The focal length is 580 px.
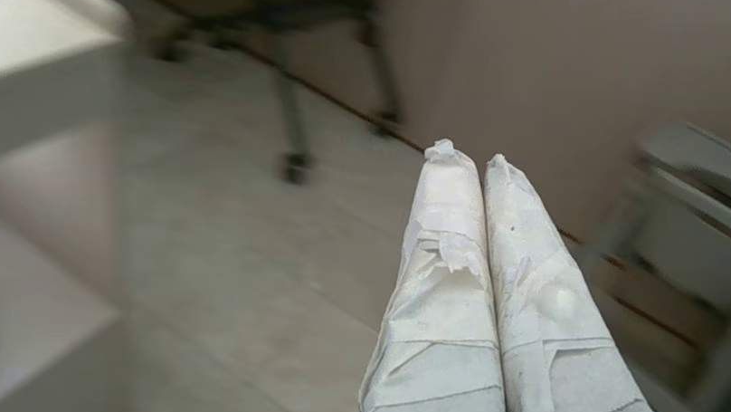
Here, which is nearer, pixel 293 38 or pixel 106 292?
pixel 106 292

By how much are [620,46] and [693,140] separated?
370 millimetres

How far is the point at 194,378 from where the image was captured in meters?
1.388

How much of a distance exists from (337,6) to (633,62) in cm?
87.1

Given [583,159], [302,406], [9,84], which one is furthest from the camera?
[583,159]

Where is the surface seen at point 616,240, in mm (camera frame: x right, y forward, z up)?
(554, 1237, -75)

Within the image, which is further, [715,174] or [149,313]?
[149,313]

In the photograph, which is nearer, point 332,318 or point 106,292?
point 106,292

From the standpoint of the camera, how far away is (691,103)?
148.1cm

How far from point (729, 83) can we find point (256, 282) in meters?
1.344

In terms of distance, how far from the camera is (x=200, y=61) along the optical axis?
87.04 inches

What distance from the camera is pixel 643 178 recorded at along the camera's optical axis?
1.160 metres

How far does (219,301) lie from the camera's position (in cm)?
155.2

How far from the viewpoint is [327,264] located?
1.741 meters

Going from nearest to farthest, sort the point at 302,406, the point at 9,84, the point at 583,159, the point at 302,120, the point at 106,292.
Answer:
the point at 9,84
the point at 106,292
the point at 302,406
the point at 583,159
the point at 302,120

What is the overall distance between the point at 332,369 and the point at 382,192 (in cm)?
71.2

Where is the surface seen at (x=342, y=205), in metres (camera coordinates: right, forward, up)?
(-0.068, 1.927, 0.003)

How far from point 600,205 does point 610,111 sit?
0.309 metres

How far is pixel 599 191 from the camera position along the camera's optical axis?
69.58 inches

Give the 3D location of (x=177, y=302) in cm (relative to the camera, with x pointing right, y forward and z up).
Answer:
(-46.1, 151.5, -24.2)

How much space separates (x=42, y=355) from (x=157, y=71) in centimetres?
136.4

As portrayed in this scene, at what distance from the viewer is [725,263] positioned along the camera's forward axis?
1.130m

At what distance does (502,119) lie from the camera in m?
1.858
